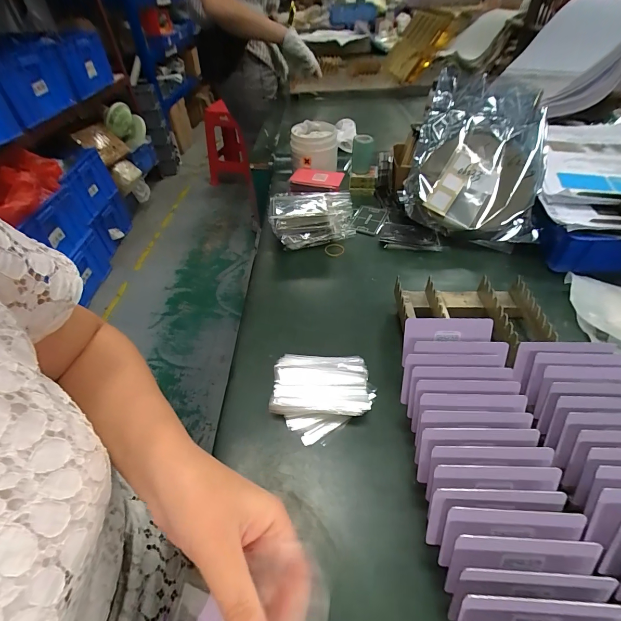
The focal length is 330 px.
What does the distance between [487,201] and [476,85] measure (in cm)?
20.4

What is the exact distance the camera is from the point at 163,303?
1.56 meters

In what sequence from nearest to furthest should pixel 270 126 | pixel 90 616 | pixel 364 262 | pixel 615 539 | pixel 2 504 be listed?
1. pixel 2 504
2. pixel 615 539
3. pixel 90 616
4. pixel 364 262
5. pixel 270 126

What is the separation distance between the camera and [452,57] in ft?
3.71

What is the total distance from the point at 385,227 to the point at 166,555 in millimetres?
548

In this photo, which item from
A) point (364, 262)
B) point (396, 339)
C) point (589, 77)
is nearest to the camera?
point (396, 339)

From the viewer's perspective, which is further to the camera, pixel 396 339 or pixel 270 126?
pixel 270 126

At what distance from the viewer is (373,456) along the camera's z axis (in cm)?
32.0

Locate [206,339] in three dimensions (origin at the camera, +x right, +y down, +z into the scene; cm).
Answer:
(-44.3, 12.5, 139.6)

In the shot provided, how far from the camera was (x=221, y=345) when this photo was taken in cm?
138.0

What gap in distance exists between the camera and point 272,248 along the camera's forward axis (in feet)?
1.82

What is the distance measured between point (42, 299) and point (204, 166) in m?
2.71

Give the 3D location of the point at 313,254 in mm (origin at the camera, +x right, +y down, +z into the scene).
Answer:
(6, -94, 547)

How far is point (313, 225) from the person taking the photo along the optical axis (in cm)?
52.6

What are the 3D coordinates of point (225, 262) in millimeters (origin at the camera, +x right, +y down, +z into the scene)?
(-441, -248, 1705)

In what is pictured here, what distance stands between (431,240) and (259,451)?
41.8 cm

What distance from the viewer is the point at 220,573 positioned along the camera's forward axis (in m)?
0.18

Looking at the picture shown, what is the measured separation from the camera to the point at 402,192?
58.6cm

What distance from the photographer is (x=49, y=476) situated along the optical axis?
17.9 cm

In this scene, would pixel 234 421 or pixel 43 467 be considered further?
pixel 234 421

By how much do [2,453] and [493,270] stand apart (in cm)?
56.6

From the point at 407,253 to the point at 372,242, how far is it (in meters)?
0.06

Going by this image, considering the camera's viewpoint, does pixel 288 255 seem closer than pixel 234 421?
No
